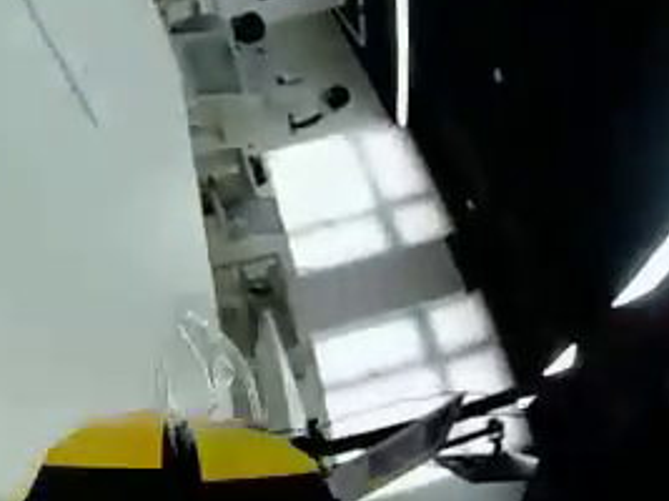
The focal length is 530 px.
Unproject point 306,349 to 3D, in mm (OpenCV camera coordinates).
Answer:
(-225, 903, 4841)

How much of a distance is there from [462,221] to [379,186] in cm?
96.2

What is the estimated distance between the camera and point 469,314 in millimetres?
5111

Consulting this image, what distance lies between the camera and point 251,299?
4.957 metres

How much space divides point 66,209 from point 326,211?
5.175 metres

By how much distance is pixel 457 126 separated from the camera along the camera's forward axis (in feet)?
16.293

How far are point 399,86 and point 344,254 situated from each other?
1.855 m

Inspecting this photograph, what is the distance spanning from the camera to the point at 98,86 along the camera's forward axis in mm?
413

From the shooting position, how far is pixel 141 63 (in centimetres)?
63.4

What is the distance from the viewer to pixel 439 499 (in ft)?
13.730

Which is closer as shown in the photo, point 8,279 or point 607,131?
point 8,279

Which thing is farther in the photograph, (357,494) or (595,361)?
(357,494)

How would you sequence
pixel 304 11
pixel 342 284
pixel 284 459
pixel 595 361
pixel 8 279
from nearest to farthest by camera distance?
pixel 284 459 → pixel 8 279 → pixel 595 361 → pixel 342 284 → pixel 304 11

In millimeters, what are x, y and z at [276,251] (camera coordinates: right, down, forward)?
(-551, 10, 5084)

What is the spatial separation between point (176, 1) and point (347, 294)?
305.4 centimetres

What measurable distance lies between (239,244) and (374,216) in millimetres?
1425

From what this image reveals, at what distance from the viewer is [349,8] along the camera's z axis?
6.492 m

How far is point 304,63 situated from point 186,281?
597.5 centimetres

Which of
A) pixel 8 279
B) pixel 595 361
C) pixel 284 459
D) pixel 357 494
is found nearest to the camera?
pixel 284 459

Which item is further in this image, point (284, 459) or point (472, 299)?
point (472, 299)

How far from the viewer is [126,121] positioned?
48.5 cm

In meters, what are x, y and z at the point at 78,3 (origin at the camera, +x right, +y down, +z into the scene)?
(-0.217, -0.217, 0.390)

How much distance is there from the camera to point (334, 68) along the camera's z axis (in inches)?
244.77
